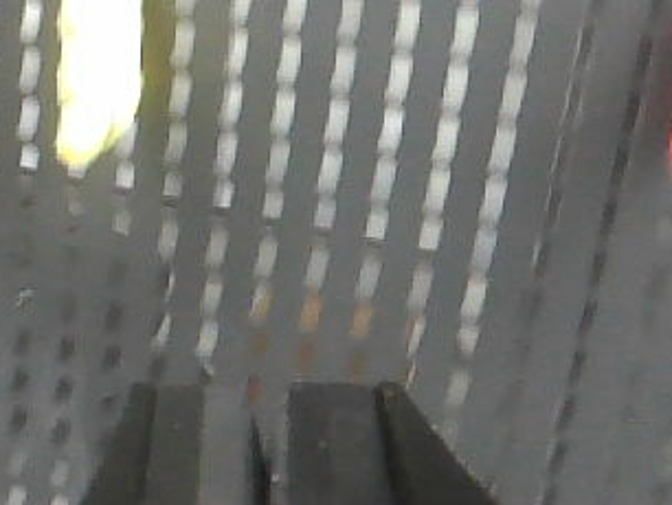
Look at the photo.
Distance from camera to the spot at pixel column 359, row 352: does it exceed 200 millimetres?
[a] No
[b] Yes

b

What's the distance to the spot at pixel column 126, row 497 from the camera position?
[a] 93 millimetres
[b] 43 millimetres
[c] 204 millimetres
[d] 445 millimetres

a

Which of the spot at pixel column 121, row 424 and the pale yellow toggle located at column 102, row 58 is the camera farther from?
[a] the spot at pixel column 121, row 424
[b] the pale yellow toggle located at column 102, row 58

b

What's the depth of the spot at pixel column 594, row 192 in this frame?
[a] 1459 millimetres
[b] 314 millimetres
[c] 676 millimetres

b

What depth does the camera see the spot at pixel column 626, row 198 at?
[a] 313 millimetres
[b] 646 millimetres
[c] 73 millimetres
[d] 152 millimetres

a

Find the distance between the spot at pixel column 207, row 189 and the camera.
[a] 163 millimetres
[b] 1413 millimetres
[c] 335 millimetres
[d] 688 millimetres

c

